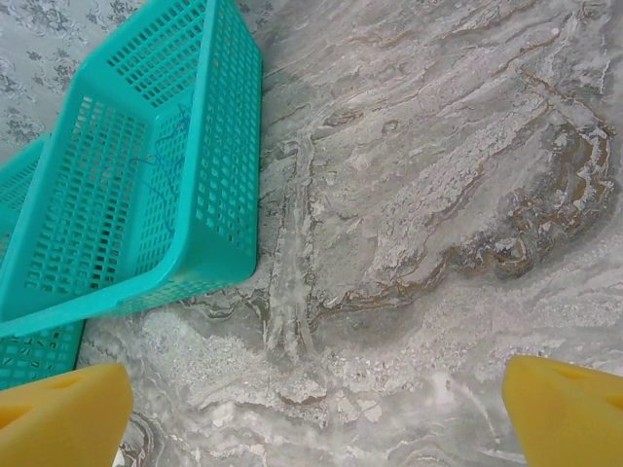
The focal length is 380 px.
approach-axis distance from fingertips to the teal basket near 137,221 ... 35 centimeters
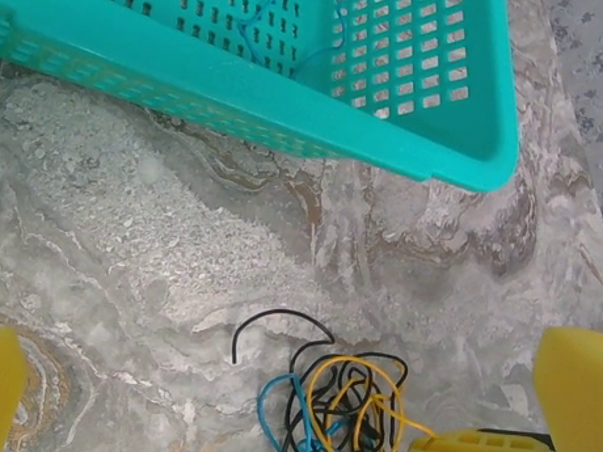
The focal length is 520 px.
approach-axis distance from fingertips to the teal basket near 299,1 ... 26 centimeters
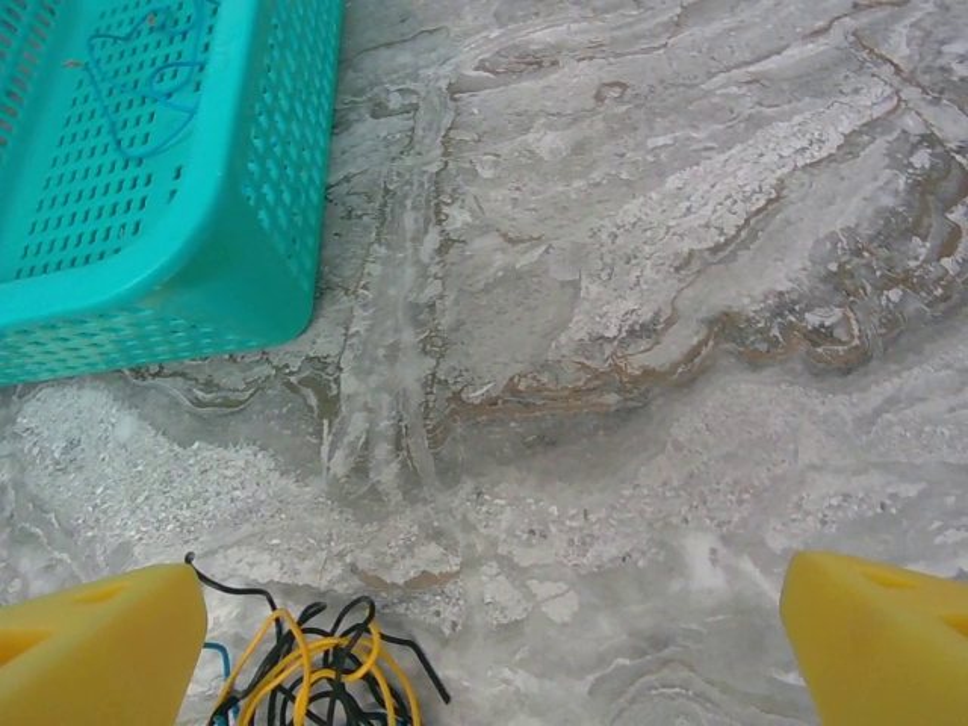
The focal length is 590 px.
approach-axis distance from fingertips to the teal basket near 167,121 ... 28 centimeters
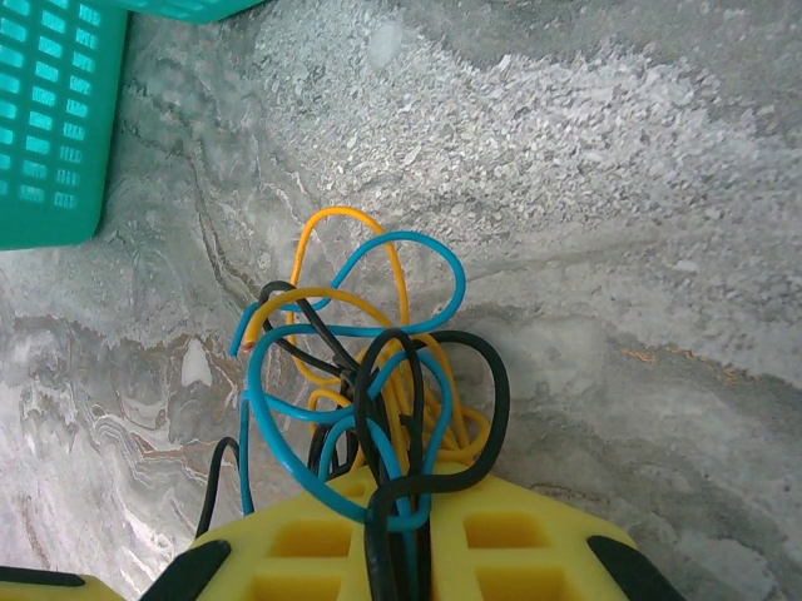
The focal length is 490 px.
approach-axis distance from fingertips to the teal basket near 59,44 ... 17 centimeters
